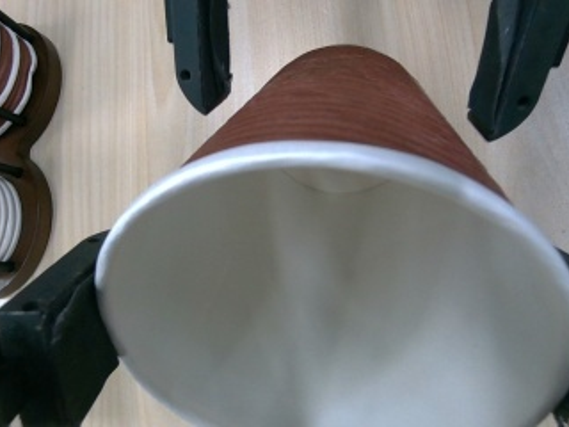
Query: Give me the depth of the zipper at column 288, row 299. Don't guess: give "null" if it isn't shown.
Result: null
Query: Is the separation between point column 365, row 161 and the camera under 10 centimeters?
Result: Yes.
Query: Locate any cup and estimate the distance from the camera (cm). Don't guess: give "null" if it isn't shown.
Result: column 333, row 294, 10.1 centimeters
